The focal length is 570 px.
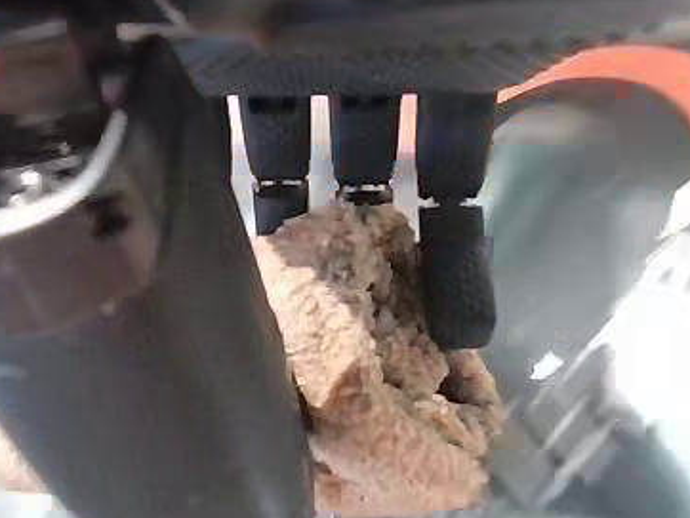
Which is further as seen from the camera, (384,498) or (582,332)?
(582,332)

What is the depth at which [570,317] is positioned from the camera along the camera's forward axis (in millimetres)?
170

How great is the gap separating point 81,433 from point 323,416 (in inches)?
1.59

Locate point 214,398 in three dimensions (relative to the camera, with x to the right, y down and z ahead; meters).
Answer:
(-0.015, 0.016, 0.064)

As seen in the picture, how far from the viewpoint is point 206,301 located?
5.9 centimetres

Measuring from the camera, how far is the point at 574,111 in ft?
0.764

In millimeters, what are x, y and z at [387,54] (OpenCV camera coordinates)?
(5, -26, 72)

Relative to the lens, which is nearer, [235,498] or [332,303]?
[235,498]

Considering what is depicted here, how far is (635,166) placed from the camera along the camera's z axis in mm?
196

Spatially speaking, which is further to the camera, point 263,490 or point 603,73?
point 603,73

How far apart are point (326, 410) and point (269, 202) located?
0.059 meters

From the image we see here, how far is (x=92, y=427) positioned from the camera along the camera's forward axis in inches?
2.37

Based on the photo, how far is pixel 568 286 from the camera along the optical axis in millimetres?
177

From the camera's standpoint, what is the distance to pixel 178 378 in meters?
0.060

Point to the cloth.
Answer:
(370, 378)

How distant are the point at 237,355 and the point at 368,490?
0.163 ft

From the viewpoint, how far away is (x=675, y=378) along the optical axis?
0.473 feet
